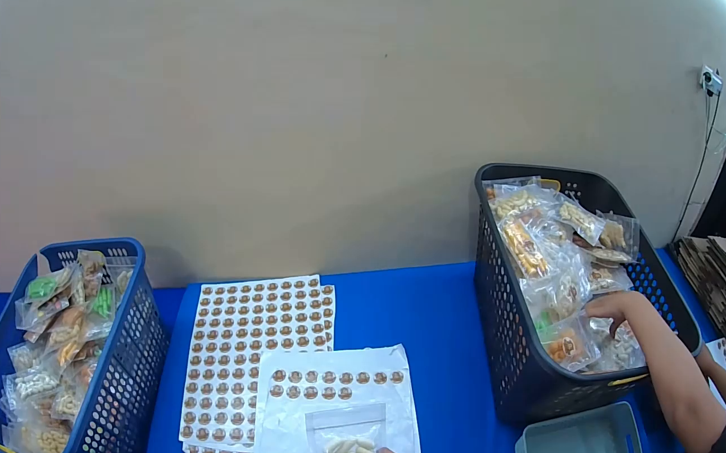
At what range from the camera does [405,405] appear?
26.87 inches

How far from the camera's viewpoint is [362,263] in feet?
3.012

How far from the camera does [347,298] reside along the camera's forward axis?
2.993 ft

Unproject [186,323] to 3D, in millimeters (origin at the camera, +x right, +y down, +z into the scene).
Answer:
(-479, 261, 825)

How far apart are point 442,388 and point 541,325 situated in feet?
0.954

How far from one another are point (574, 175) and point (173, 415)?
1.172m

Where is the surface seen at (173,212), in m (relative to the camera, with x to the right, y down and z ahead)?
(-0.488, -0.044, 0.799)

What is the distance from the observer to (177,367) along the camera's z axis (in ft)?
2.321

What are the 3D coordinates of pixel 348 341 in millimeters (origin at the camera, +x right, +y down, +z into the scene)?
(-33, 281, 816)

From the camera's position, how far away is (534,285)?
58.4 cm

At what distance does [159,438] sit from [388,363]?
567 mm

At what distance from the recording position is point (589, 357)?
498 mm

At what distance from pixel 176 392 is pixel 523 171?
0.999m

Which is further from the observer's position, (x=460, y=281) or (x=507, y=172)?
(x=460, y=281)

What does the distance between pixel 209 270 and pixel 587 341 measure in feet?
3.134

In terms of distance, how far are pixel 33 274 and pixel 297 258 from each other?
765 mm

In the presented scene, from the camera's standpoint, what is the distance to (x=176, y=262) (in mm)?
891

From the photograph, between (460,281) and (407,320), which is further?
(460,281)

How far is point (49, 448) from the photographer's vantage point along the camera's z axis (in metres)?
0.357

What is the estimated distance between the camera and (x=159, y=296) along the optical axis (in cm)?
94.3
